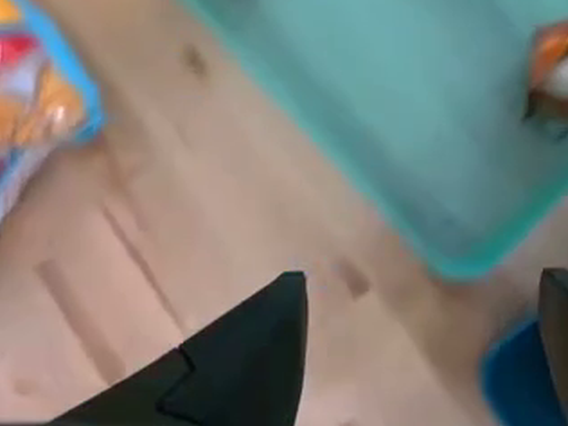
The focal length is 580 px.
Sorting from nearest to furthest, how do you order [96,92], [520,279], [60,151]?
[520,279]
[96,92]
[60,151]

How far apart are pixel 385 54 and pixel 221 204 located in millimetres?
116

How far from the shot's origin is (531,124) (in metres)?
0.29

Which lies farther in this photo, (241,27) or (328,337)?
(241,27)

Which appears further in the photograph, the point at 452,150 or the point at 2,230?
the point at 2,230

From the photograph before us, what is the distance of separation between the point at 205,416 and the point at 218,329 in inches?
0.85

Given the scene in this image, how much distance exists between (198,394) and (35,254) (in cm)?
27.9

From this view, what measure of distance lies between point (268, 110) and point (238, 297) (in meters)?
0.10

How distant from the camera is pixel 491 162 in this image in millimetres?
288

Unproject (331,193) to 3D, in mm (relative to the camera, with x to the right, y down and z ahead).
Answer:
(25, -10, 301)

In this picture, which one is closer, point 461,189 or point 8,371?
point 461,189

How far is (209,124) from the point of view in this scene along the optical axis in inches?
12.50

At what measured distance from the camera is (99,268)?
1.031 ft

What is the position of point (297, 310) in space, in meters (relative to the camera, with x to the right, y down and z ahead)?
(0.002, 0.015, 0.094)

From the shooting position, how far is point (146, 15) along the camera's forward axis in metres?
0.33

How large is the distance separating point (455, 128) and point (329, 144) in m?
0.07

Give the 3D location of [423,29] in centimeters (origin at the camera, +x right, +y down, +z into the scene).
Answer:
(7.5, -9.9, 30.6)

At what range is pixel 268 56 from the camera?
0.32 meters

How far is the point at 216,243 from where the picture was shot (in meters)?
0.31

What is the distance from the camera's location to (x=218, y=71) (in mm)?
322

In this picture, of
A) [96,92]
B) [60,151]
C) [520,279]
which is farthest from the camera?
[60,151]

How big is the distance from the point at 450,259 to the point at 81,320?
18.6 centimetres

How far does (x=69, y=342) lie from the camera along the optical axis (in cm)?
31.1
